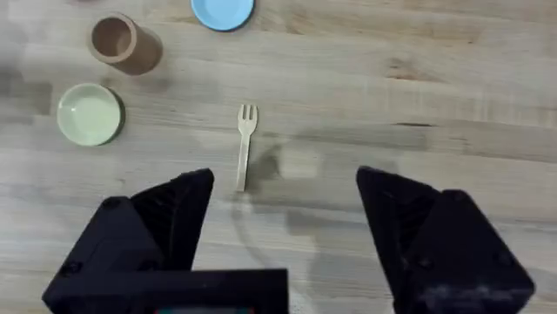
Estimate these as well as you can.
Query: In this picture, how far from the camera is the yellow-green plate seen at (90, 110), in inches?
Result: ~16.1 inches
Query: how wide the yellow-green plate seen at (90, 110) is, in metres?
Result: ~0.081 metres
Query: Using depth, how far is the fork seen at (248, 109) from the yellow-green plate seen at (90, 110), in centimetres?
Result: ~20.4 centimetres
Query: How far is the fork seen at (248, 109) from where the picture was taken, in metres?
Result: ~0.411 metres
